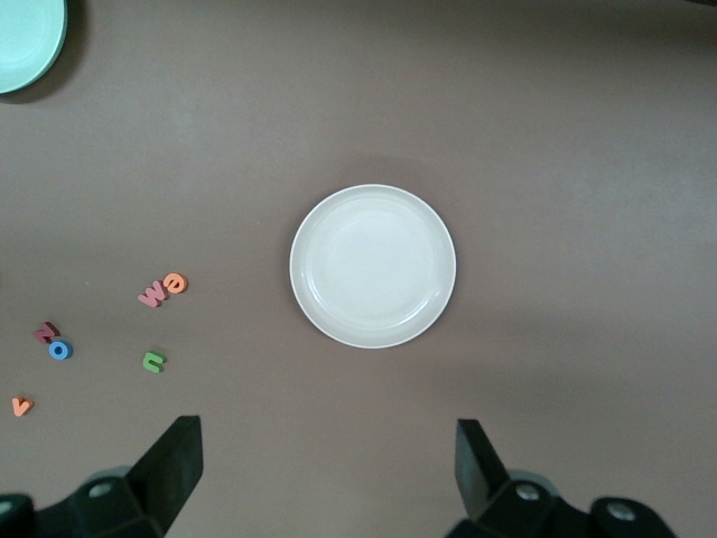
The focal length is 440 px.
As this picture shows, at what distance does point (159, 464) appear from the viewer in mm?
118

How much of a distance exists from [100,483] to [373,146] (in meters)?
0.466

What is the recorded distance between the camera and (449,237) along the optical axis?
51.0cm

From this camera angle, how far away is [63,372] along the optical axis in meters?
0.578

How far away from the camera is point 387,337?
0.543 m

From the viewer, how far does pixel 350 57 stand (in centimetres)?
50.7

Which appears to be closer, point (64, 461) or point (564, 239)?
point (564, 239)

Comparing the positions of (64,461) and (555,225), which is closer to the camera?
(555,225)

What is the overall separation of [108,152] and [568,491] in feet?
2.427

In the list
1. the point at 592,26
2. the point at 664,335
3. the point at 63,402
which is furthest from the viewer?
the point at 63,402

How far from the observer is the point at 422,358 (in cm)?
55.7

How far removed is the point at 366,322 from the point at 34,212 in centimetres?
44.6

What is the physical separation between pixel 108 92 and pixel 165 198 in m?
0.143

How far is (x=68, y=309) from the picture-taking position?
56.4 cm

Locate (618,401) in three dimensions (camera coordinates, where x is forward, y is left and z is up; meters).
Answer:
(0.557, -0.334, -0.170)

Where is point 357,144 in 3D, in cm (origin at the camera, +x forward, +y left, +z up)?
(52.1, 0.4, 15.2)

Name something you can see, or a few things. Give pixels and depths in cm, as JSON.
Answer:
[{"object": "beige plate", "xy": [373, 265], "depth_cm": 53.8}]

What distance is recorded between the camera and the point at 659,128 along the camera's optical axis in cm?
50.7
